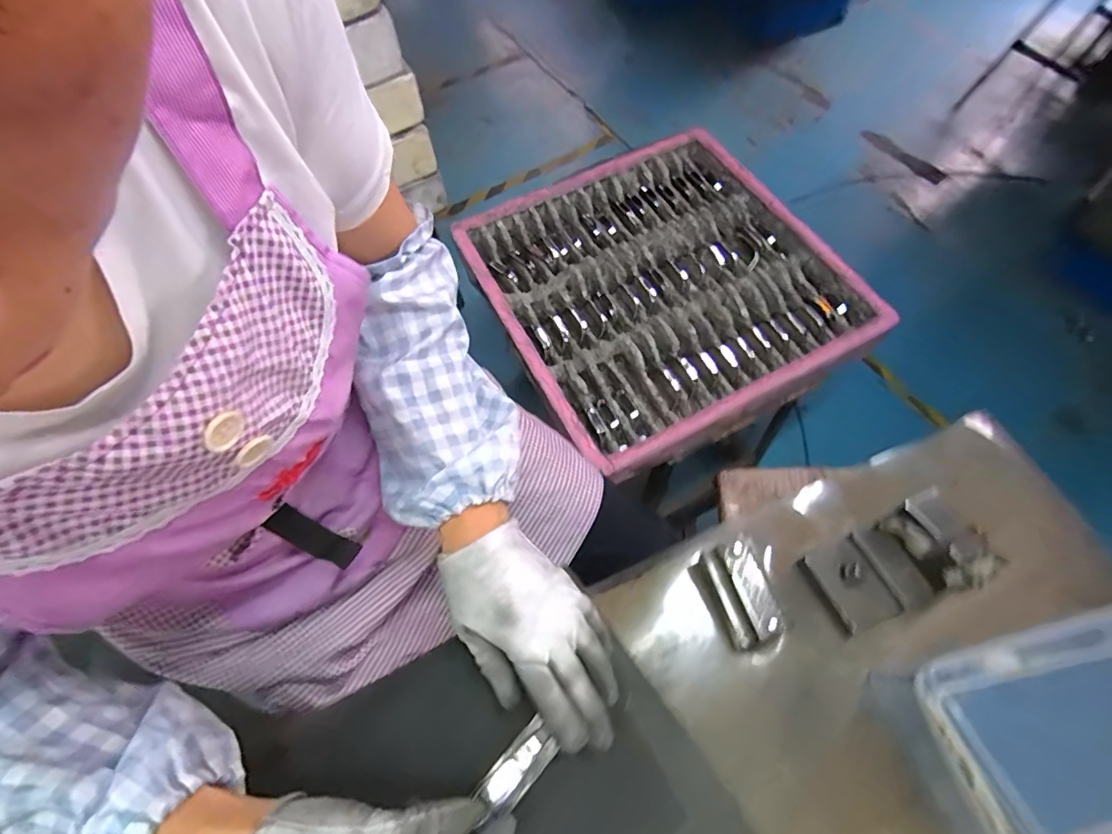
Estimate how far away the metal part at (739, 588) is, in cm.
37.5
